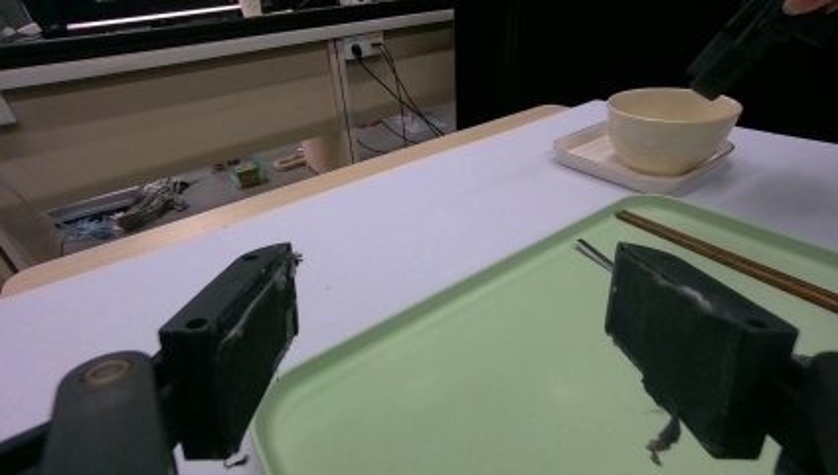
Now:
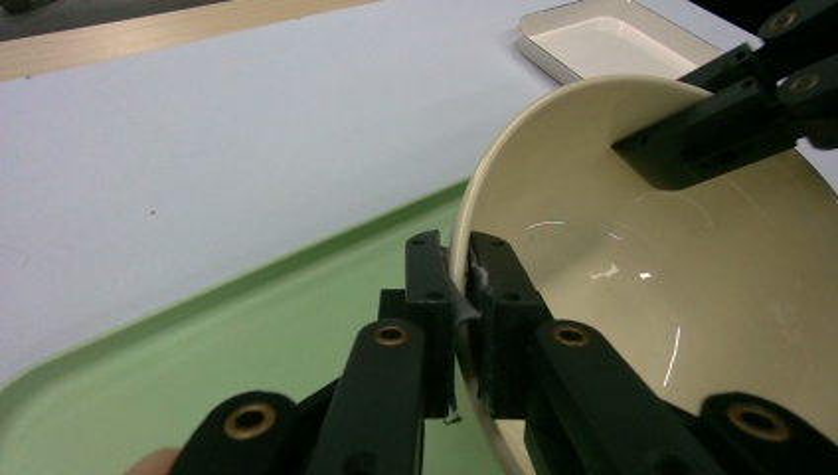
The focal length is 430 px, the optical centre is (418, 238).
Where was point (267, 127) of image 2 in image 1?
[392, 229]
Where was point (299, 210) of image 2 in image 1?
[430, 273]
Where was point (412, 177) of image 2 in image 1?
[506, 244]
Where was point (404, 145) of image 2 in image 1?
[494, 227]
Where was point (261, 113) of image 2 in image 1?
[385, 222]
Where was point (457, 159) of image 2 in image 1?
[536, 230]
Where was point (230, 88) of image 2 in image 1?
[358, 211]
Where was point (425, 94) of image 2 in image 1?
[499, 196]
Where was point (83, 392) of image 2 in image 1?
[311, 391]
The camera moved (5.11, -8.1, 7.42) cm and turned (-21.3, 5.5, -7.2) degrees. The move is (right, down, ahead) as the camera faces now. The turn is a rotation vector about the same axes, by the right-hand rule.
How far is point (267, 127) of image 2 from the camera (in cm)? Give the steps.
In image 1: (392, 229)
Lens distortion: small
Corrected for the turn = (392, 229) rotated by (21.3, -5.5, 7.2) degrees = (358, 53)
Disparity in x = 358 - 267 = 91 px
Pixels from centre = 358 - 418 = -60 px
Depth = (focal length × move right - pixels from centre × move ahead) / disparity = (430 × 5.11 - (-60) × 7.42) / 91 = (2197.3 - (-445.2)) / 91 = 2642.5 / 91 = 29.0 cm
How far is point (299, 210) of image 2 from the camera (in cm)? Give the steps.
In image 1: (430, 273)
Lens distortion: small
Corrected for the turn = (430, 273) rotated by (21.3, -5.5, 7.2) degrees = (394, 108)
Disparity in y = 108 - 210 = -102 px
Pixels from centre = 108 - 238 = -130 px
Depth = (focal length × move down - pixels from centre × move ahead) / disparity = (430 × (-8.1) - (-130) × 7.42) / (-102) = (-3483 - (-964.6)) / (-102) = -2518.4 / (-102) = 24.7 cm
